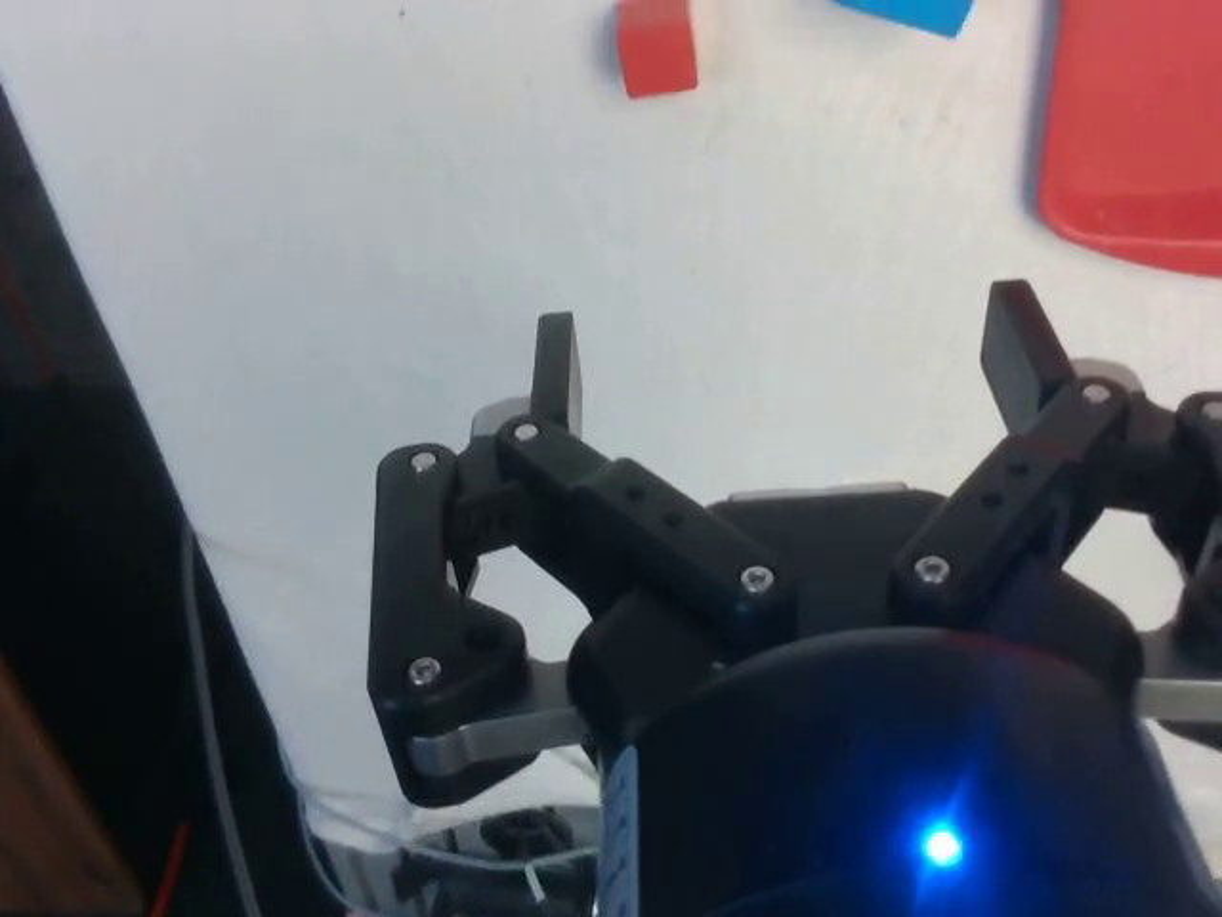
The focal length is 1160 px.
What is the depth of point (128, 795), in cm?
133.4
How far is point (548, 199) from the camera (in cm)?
53.1
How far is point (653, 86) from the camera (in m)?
0.464
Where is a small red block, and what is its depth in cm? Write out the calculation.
Pixel: (655, 27)
Opposite edges: (619, 50), (694, 41)
Apparent size = sqrt((694 - 619)^2 + (50 - 41)^2) = 76 px
Physical size ≈ 2.9 cm
Depth = focal length * physical size / apparent size = 1160 * 2.9 / 76 = 44.3 cm
